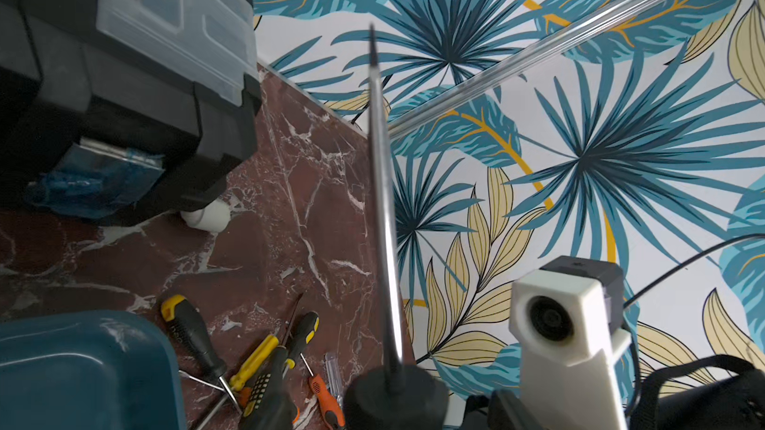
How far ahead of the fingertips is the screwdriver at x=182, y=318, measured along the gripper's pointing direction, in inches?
6.6 in.
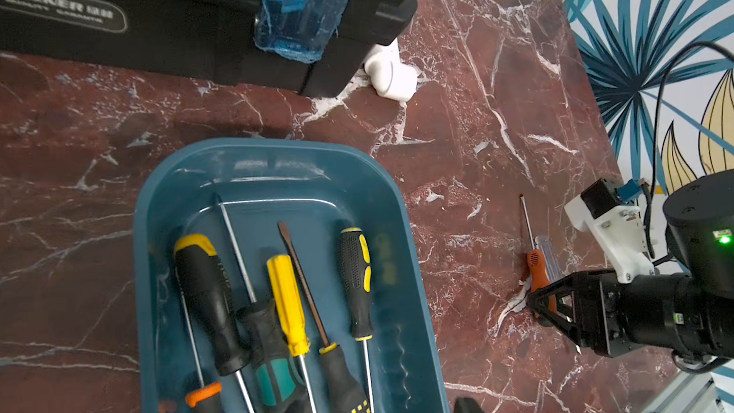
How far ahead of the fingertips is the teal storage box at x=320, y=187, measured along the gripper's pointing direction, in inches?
7.3 in.
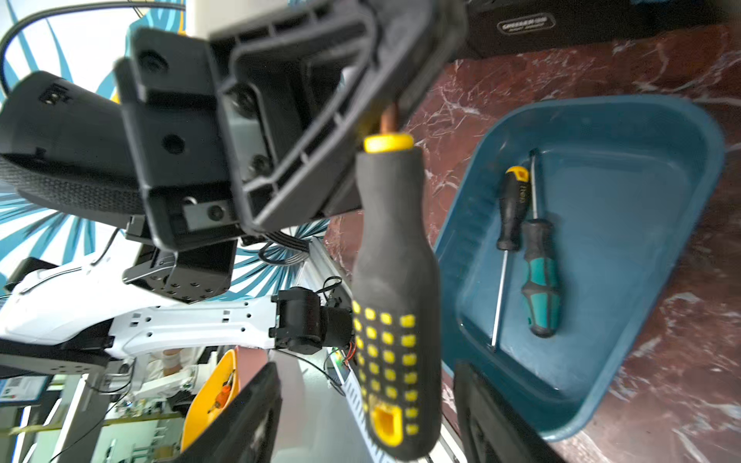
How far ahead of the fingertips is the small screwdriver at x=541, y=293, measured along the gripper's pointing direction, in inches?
4.6 in.
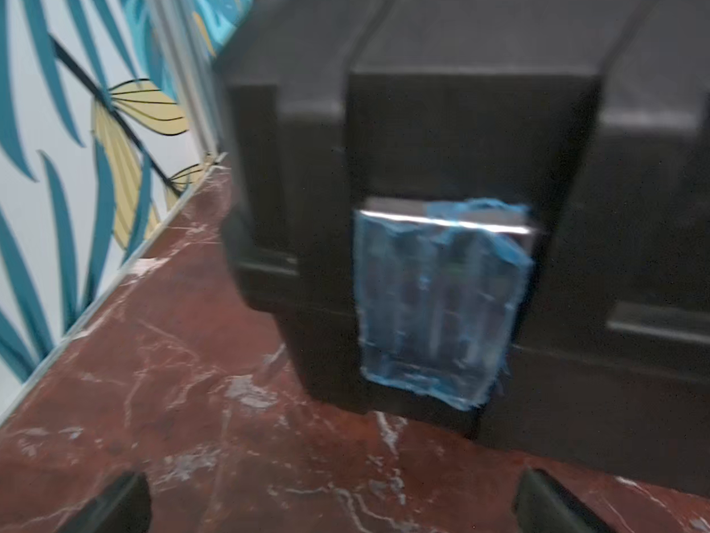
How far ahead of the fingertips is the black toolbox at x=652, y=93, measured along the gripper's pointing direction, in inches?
0.7 in.
